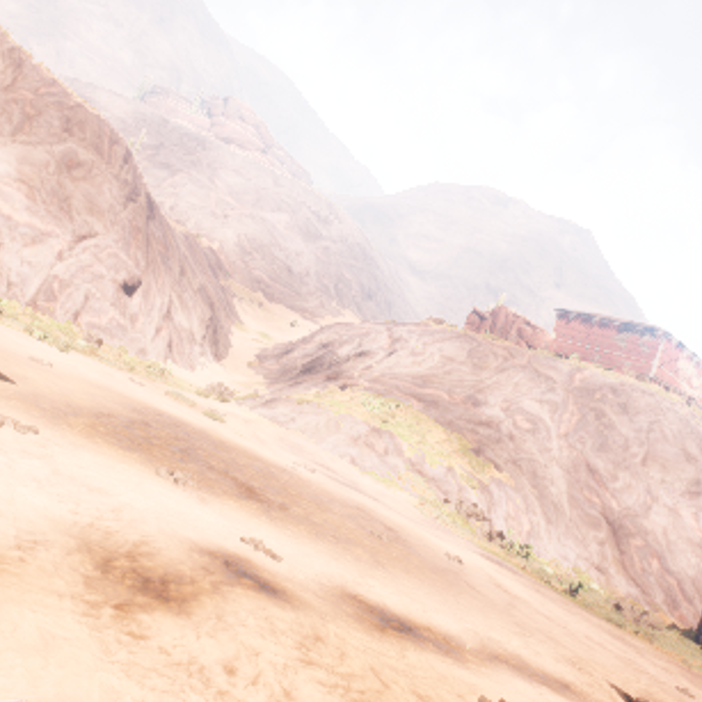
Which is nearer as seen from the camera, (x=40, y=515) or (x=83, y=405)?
(x=40, y=515)

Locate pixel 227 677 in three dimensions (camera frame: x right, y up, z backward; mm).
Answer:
(-834, -2074, -5294)

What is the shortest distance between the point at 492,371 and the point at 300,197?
4019 cm

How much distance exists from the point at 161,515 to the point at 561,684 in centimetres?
536

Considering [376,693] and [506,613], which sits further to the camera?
[506,613]

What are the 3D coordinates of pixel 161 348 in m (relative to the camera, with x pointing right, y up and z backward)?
(-8.03, 0.32, -30.93)

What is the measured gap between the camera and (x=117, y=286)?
1172 inches

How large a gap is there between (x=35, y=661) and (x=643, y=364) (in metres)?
49.4

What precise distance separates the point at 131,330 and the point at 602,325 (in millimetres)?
34479

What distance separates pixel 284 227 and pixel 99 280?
1497 inches

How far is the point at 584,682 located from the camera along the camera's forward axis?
10.9 meters

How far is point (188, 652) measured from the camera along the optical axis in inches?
214

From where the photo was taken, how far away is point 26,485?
740cm

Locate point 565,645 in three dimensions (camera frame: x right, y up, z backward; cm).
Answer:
(332, -442, -1281)

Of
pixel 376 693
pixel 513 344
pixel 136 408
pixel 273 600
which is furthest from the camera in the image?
pixel 513 344

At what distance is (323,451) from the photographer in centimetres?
2432

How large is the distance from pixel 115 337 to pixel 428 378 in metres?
13.5

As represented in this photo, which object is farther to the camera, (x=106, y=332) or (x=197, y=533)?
(x=106, y=332)

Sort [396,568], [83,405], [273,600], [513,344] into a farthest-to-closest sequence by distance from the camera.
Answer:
[513,344] → [83,405] → [396,568] → [273,600]

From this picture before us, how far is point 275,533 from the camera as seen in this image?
1062 cm

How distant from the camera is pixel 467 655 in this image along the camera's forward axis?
902cm

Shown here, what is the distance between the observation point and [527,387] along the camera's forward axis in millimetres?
32853

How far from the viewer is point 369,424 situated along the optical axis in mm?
26215
